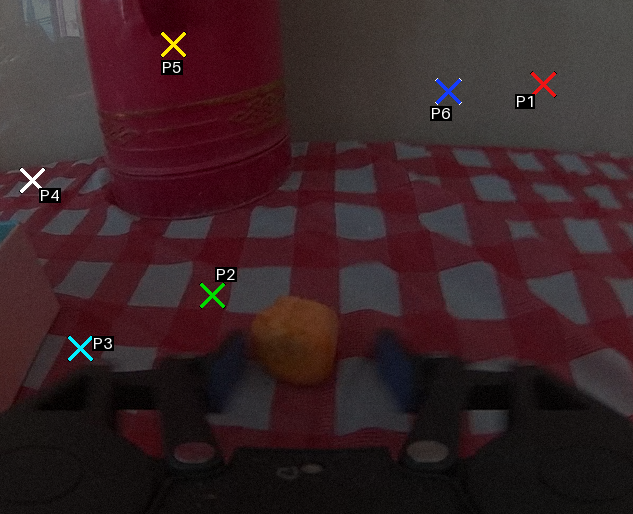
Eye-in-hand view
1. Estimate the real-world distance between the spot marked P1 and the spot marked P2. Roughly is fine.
The distance from the spot marked P1 to the spot marked P2 is 37 cm.
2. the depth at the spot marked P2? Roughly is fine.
In this image, the depth of the spot marked P2 is roughly 20 cm.
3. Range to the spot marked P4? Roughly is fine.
The spot marked P4 has a depth from the camera of 32 cm.
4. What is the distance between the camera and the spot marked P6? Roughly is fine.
The z-distance from the camera to the spot marked P6 is 34 cm.
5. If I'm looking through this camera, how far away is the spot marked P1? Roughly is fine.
The image puts the spot marked P1 at a depth of 33 cm.
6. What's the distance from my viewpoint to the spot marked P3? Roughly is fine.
The depth of the spot marked P3 is 17 cm.
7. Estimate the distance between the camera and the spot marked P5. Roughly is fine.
Relative to the camera, the spot marked P5 sits at a depth of 19 cm.
